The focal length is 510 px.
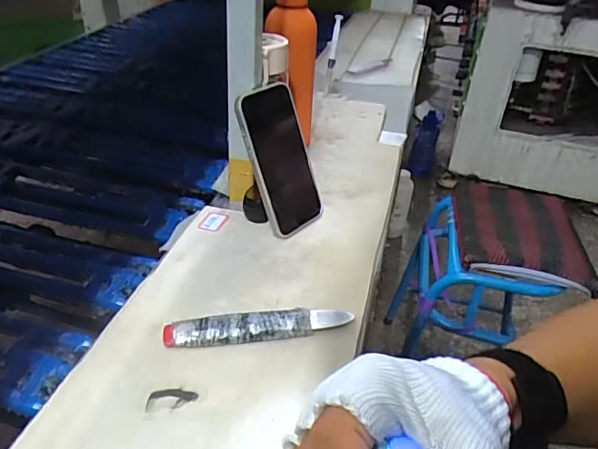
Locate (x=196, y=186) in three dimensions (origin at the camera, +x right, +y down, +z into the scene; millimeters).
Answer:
(-161, -59, 803)

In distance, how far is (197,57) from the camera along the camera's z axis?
1.304 m

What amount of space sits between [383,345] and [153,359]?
108.3 centimetres

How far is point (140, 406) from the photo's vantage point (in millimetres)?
392

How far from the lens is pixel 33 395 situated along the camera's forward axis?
47.5 cm

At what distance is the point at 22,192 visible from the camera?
74.5 centimetres

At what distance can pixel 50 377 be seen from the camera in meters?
0.488

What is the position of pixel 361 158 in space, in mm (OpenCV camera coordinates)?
(92, -96, 748)

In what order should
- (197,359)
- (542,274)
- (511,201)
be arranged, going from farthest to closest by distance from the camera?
(511,201), (542,274), (197,359)

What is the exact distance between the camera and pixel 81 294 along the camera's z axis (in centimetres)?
59.2

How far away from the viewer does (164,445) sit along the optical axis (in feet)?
1.203

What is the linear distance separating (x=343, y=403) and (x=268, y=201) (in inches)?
14.15

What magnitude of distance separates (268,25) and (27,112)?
54.5 centimetres

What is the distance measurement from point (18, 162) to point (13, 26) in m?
0.966

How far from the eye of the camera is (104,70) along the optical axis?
1.149m

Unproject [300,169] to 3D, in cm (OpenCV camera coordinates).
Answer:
(0.2, -6.3, 58.9)

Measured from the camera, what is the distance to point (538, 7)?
171.4 centimetres

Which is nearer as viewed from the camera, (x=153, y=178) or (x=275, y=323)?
(x=275, y=323)

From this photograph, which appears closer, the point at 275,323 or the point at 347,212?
the point at 275,323

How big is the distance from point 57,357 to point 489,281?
0.713m

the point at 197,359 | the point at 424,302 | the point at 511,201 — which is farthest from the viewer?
the point at 511,201

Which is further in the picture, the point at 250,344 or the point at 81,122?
the point at 81,122

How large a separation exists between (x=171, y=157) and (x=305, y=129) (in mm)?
235
